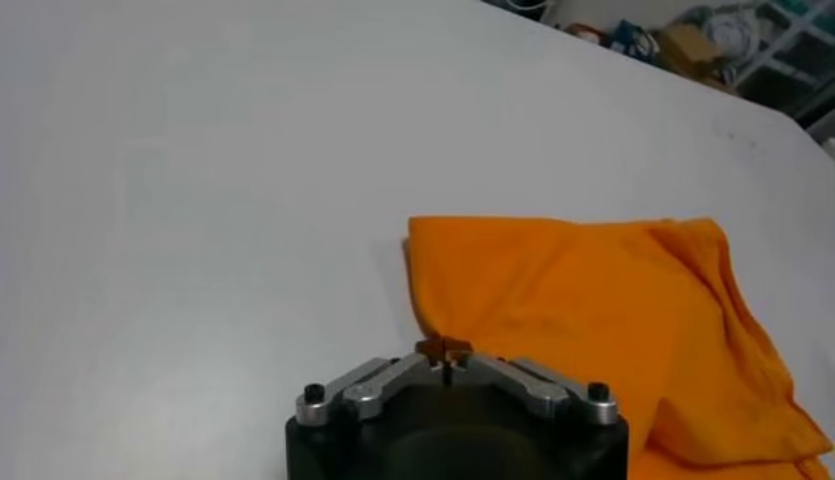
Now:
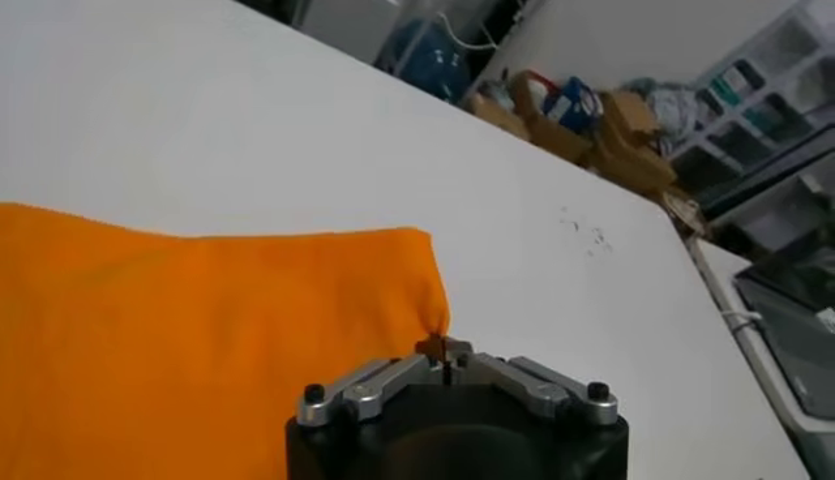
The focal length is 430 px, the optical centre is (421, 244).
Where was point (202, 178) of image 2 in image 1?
[488, 117]
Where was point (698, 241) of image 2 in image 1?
[831, 142]
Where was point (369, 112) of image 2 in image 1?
[552, 57]
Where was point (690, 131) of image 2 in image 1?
[755, 51]
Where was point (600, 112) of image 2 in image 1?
[656, 51]
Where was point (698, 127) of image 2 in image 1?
[763, 46]
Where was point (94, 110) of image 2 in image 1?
[404, 74]
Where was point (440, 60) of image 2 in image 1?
hidden
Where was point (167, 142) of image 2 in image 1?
[455, 93]
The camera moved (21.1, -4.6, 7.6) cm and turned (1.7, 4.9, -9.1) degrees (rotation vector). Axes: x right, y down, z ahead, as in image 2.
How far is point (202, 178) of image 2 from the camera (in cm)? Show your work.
Same point in image 1: (488, 117)
Lens distortion: small
With the camera's turn undone = (488, 117) rotated by (-1.7, -4.9, 9.1) degrees = (468, 141)
Disparity in x = 468 − 202 = 266 px
Pixels from centre = 468 − 421 = 47 px
Depth = (focal length × move right − pixels from centre × move ahead) ÷ disparity = (430 × 21.1 − 47 × 7.6) ÷ 266 = (9073 − 357.2) ÷ 266 = 8715.8 ÷ 266 = 32.8 cm
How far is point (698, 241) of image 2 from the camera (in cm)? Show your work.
Same point in image 1: (831, 142)
Lens distortion: small
With the camera's turn undone = (831, 142) rotated by (-1.7, -4.9, 9.1) degrees = (773, 220)
Disparity in x = 773 − 698 = 75 px
Pixels from centre = 773 − 421 = 352 px
Depth = (focal length × move right − pixels from centre × move ahead) ÷ disparity = (430 × 21.1 − 352 × 7.6) ÷ 75 = (9073 − 2675.2) ÷ 75 = 6397.8 ÷ 75 = 85.3 cm
